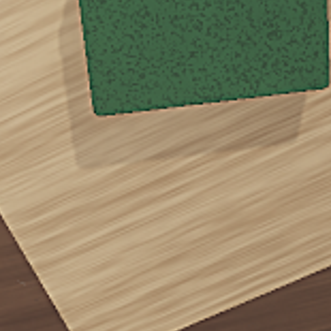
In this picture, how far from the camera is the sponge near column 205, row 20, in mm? Roughly 311 millimetres from the viewpoint.
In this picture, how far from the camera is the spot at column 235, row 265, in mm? Roughly 387 millimetres from the viewpoint.
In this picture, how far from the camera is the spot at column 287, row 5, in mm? Roughly 312 millimetres from the viewpoint.
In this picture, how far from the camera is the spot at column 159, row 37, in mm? Roughly 312 millimetres from the viewpoint.
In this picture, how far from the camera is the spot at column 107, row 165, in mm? Roughly 359 millimetres from the viewpoint.
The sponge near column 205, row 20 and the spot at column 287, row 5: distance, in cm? I get 3.1 centimetres.
